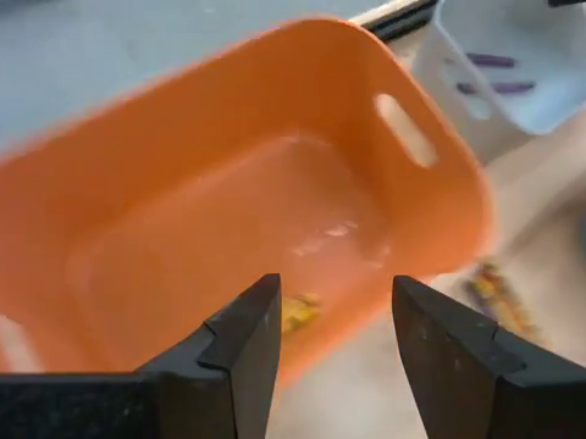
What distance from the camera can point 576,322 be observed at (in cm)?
34.3

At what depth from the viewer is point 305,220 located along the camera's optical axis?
33.4cm

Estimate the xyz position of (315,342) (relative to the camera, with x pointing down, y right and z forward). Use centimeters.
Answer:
(8.4, 1.6, 26.9)

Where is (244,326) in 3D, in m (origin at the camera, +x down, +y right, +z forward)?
(0.020, -0.009, 0.074)

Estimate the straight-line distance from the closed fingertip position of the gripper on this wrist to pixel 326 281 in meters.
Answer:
0.22

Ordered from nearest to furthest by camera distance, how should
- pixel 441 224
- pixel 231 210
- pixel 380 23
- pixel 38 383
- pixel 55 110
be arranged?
pixel 38 383 < pixel 441 224 < pixel 231 210 < pixel 380 23 < pixel 55 110

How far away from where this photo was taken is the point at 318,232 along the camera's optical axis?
33.2 centimetres

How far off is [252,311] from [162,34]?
1.48m

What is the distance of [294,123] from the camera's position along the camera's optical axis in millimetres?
337

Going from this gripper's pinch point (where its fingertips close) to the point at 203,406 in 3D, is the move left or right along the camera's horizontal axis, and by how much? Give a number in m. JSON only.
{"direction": "left", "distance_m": 0.023}

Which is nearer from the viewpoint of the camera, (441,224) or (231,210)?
(441,224)

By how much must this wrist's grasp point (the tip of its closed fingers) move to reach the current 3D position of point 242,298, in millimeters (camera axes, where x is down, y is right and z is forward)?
(-2, -24, -20)

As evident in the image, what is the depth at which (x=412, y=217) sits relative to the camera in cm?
30.3

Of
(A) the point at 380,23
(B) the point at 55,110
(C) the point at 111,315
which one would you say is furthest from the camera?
(B) the point at 55,110

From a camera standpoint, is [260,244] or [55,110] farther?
[55,110]

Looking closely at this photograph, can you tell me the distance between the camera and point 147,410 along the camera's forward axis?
0.116 ft

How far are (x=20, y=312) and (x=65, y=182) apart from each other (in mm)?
79

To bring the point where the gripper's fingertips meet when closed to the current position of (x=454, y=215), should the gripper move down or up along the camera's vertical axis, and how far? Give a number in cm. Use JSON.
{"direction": "up", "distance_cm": 2.3}

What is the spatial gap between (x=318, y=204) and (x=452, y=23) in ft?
0.71

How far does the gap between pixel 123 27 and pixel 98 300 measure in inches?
51.99

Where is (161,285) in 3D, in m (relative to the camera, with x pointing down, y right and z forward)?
(0.051, -0.100, 0.305)

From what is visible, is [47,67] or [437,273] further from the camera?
[47,67]

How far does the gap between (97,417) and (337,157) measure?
32.7 cm

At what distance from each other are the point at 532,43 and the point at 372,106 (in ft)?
0.87

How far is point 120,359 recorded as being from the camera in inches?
11.15

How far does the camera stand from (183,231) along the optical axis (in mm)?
318

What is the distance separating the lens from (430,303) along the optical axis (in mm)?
85
